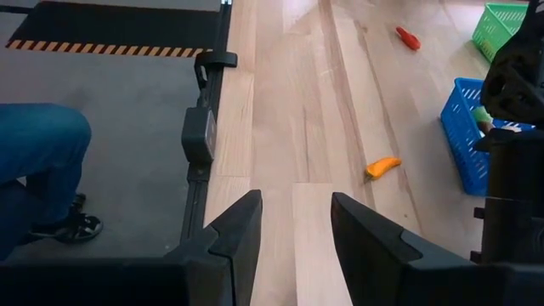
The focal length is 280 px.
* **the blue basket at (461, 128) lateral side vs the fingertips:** Right.
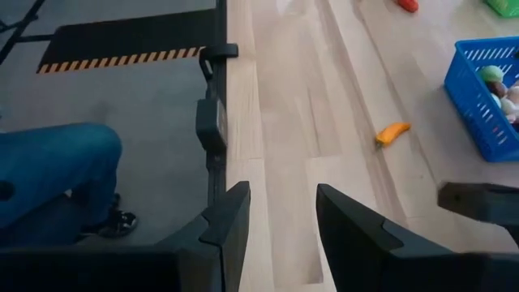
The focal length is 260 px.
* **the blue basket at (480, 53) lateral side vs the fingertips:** Right.
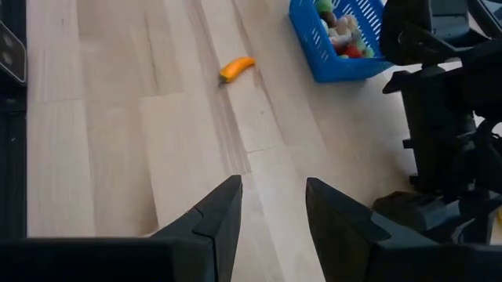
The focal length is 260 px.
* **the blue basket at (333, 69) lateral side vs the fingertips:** Right.
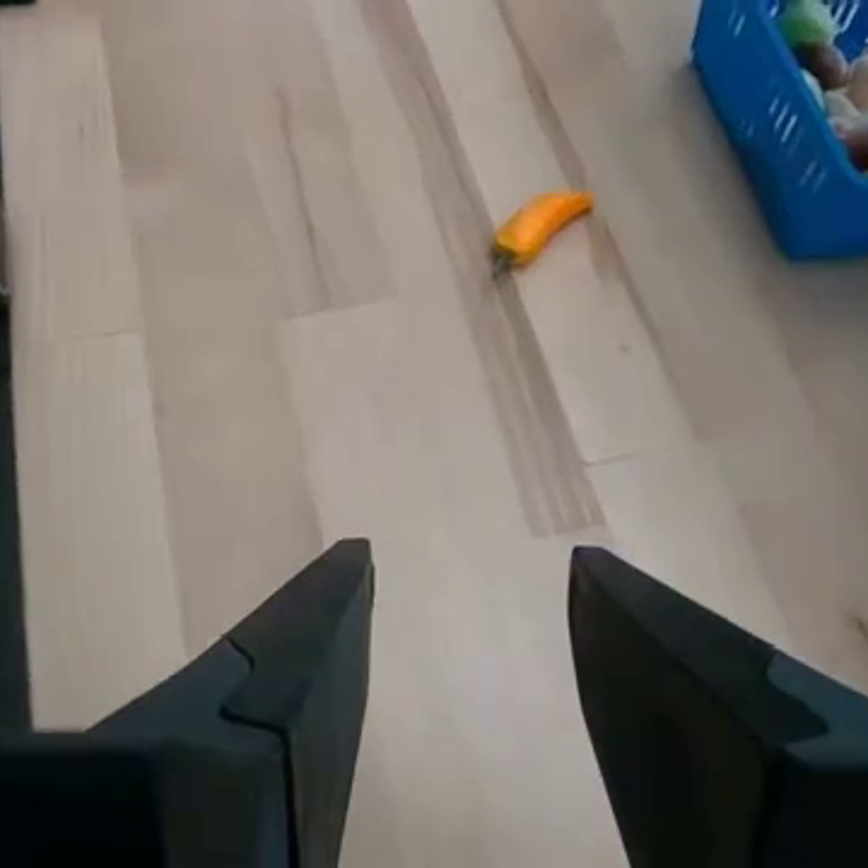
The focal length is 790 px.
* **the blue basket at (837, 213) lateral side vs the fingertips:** Right.
